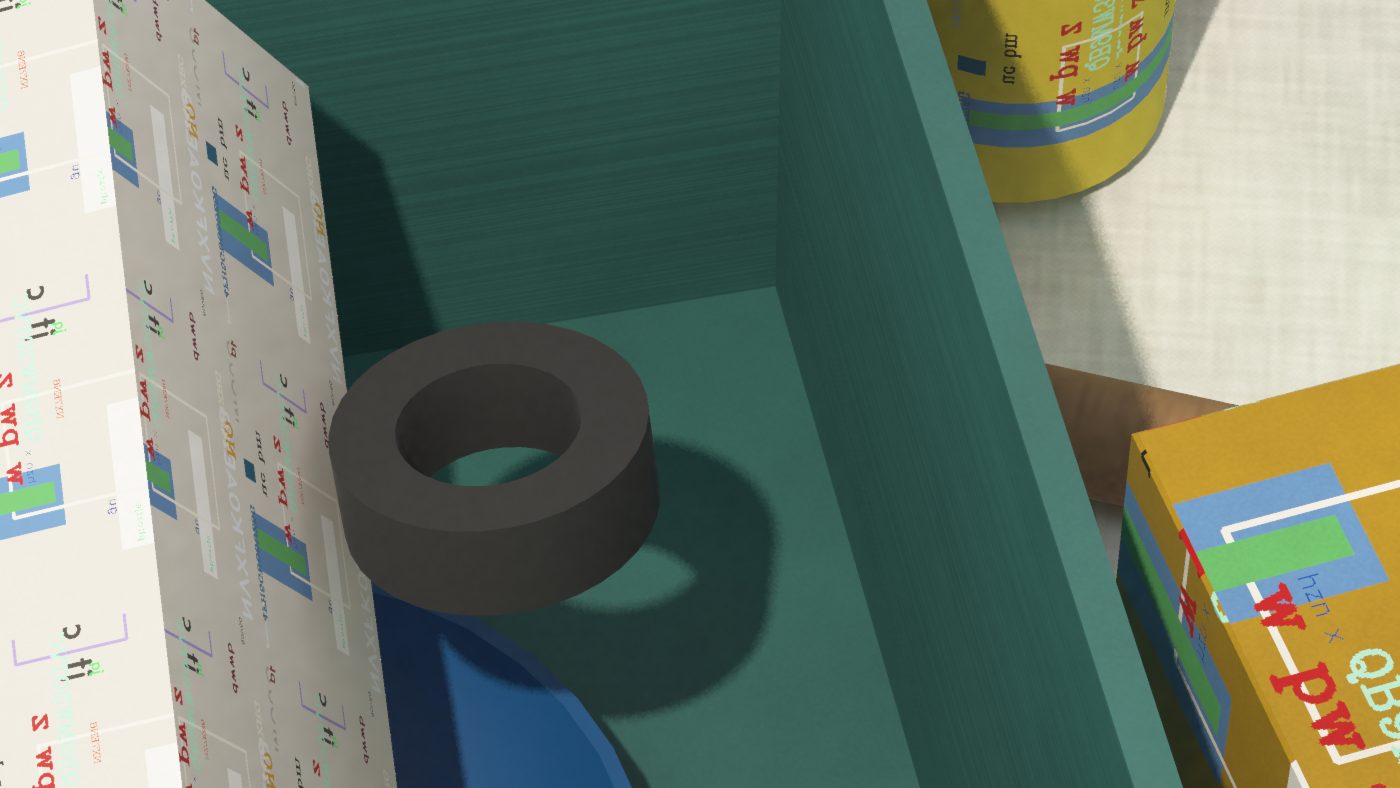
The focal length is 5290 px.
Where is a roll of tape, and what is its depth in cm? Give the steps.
Position in the image: (509, 523)
Endpoints: (336, 491), (653, 446)
Size in pixels = sqrt((653 - 336)^2 + (491 - 446)^2) = 320 px
Real size: about 5.4 cm
Distance from the camera = focal length * real size / size in pixels = 5290 * 5.4 / 320 = 89.3 cm
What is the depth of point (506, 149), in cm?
103.8
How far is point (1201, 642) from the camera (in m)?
0.872
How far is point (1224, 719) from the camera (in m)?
0.870
